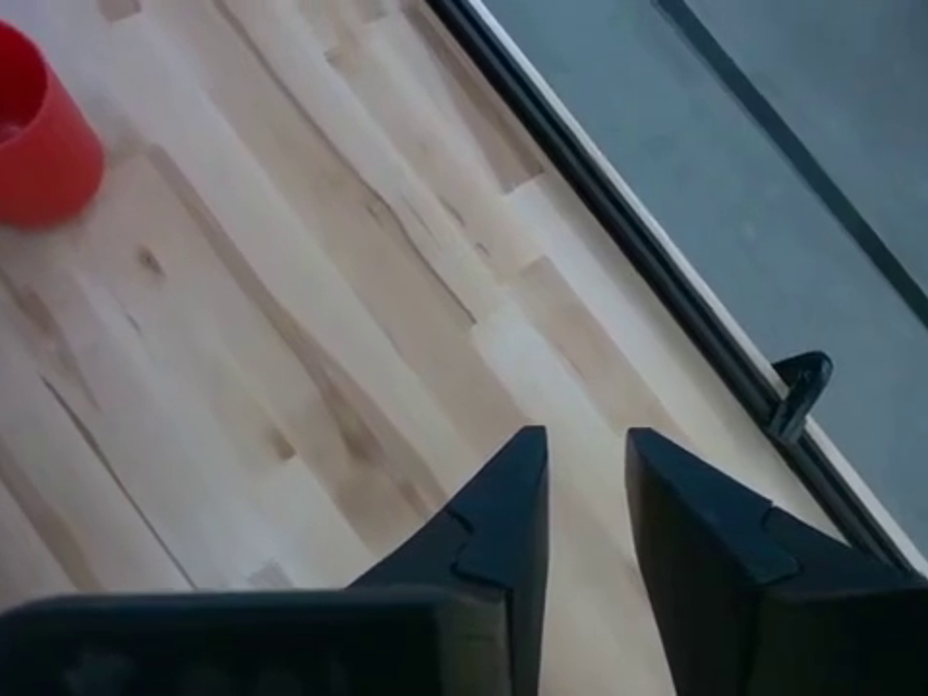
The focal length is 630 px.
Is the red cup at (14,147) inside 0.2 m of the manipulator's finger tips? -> No
